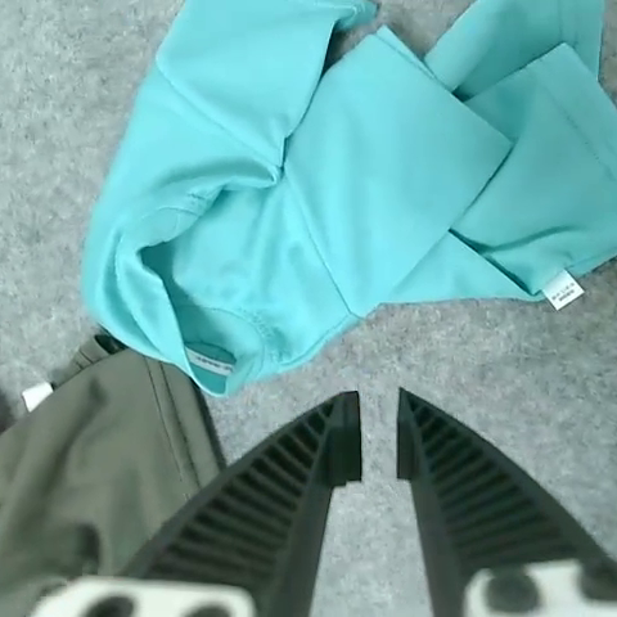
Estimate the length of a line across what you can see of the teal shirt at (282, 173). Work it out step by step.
Real size ≈ 24.0 cm
Edges: (88, 232), (598, 80)
Size in pixels = √((598 − 88)² + (232 − 80)²) = 532 px
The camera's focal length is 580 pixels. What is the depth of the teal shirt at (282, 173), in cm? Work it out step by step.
Distance = focal length × real size / size in pixels = 580 × 24.0 / 532 = 26.2 cm
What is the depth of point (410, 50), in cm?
27.2
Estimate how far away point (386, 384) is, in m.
0.279
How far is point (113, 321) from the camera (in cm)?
26.8
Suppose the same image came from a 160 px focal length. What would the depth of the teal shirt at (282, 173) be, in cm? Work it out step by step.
Distance = focal length × real size / size in pixels = 160 × 24.0 / 532 = 7.2 cm
